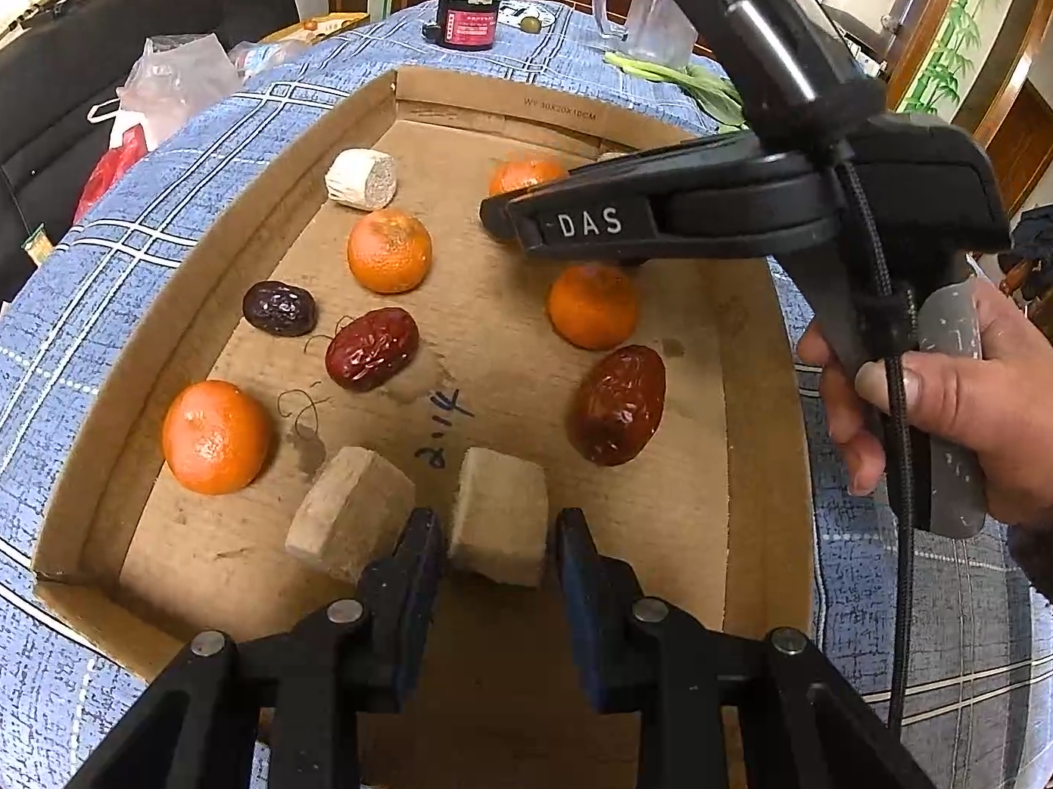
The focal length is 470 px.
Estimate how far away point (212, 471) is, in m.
0.109
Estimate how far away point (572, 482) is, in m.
0.143
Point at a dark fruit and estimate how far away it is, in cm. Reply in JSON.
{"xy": [615, 411], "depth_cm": 13.2}
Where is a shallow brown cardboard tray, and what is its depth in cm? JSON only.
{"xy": [141, 560], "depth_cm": 10.7}
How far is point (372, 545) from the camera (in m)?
0.107
